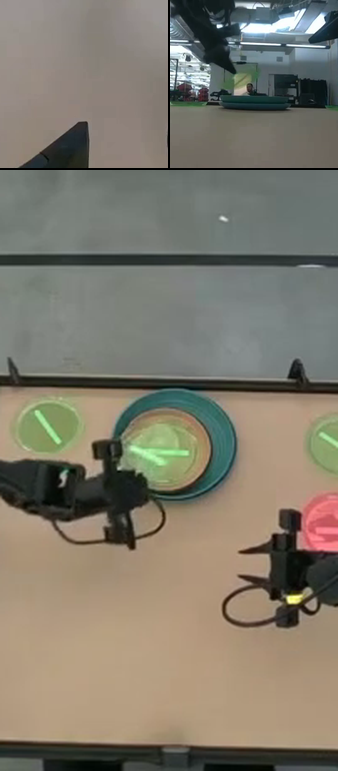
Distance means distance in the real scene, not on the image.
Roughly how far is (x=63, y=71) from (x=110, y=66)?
6.7cm

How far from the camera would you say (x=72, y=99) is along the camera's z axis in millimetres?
292

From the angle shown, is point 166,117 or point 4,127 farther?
point 166,117

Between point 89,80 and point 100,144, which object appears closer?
point 100,144

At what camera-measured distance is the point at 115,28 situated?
0.39 meters

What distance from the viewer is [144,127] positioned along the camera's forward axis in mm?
287

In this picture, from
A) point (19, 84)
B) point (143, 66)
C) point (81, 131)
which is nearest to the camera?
point (81, 131)

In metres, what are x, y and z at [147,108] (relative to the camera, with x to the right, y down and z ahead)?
(0.081, 0.031, 0.306)

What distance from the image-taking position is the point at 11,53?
0.32 metres

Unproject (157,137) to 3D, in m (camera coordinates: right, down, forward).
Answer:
(0.087, 0.062, 0.282)

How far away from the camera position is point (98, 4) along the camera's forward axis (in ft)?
1.39

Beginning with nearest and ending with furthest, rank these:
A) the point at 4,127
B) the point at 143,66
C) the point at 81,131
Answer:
the point at 81,131 < the point at 4,127 < the point at 143,66

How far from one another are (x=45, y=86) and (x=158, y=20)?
9.91 inches

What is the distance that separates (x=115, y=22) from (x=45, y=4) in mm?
112

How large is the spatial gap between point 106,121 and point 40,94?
8.1cm

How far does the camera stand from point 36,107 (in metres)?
0.28

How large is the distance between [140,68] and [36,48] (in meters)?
0.14

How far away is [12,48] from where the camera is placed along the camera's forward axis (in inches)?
12.70

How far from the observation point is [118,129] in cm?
27.8

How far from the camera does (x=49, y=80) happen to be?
0.991ft

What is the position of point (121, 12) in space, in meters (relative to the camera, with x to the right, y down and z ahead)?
(0.065, -0.121, 0.424)

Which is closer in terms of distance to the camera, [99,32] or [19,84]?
[19,84]

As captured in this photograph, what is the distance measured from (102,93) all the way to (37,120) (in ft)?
0.28
